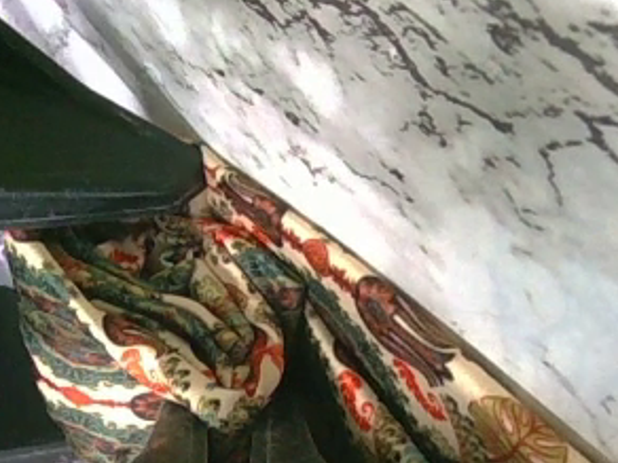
Tell me how far into the scene the spot at pixel x=117, y=157 sits, measured from the camera. Give it in millimeters. Roughly is fine.
Answer: 133 millimetres
Seen from the camera, which is farther off, the spot at pixel x=58, y=227 or the spot at pixel x=331, y=178?
Answer: the spot at pixel x=58, y=227
How far is the spot at pixel x=310, y=406 from where the picture was taken, in millimeters? Roughly is fine.
Answer: 125 millimetres
The spot at pixel x=528, y=324 is how far from the camera, in millimeters? Roughly is fine.
Answer: 86 millimetres
Estimate how far the spot at pixel x=117, y=157 lies from the spot at pixel x=528, y=324 in the physical scene. Give it in millimeters. Roughly is fine.
Answer: 74 millimetres
I'd like the distance from the camera to the spot at pixel x=595, y=284. Give it in millimeters. Roughly is fine.
Answer: 75 millimetres
From where this photo was taken, how far away is the spot at pixel x=403, y=151, in millimeters? Roughly is fine.
Answer: 92 millimetres
